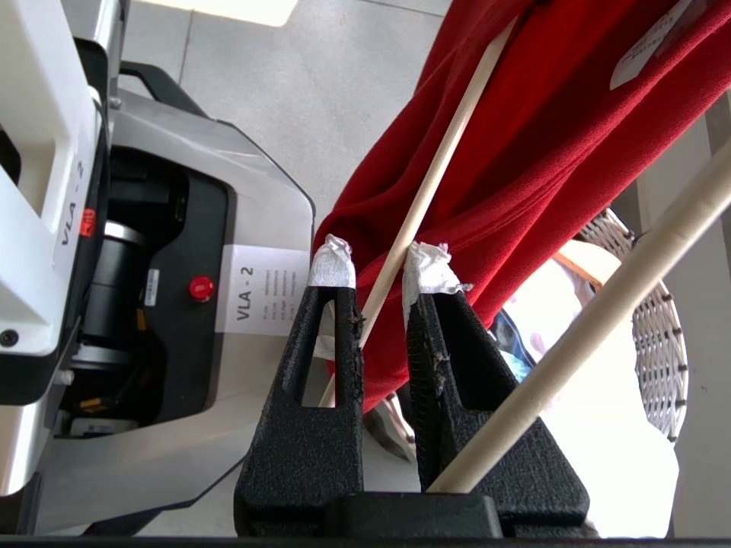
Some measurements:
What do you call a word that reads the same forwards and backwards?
A palindrome
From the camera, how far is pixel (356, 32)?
~39.4 inches
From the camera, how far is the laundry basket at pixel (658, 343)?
~22.8 inches
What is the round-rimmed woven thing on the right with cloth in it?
A wicker basket
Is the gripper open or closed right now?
The gripper is open, with a gap between its fingertips.
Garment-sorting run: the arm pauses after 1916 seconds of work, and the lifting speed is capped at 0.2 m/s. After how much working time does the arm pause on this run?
1916 seconds
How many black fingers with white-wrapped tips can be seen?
There are two of them.
